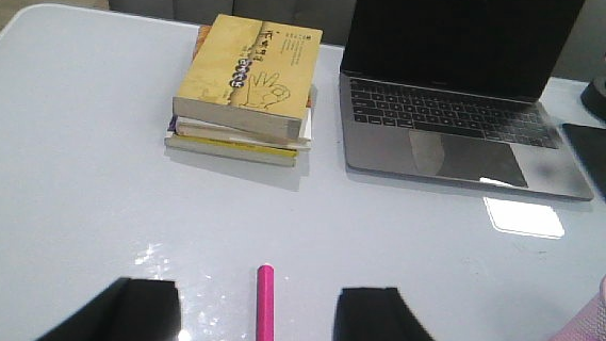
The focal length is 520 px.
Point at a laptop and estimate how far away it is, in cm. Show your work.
Pixel: (453, 47)
Edge pixels: (340, 77), (545, 82)
Size in pixels = √((545 - 340)² + (82 - 77)²) = 205 px
True size ≈ 29.8 cm
Distance from the camera = focal length × true size / size in pixels = 520 × 29.8 / 205 = 75.6 cm
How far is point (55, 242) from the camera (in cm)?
48.9
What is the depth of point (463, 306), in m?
0.50
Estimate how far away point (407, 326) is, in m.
0.10
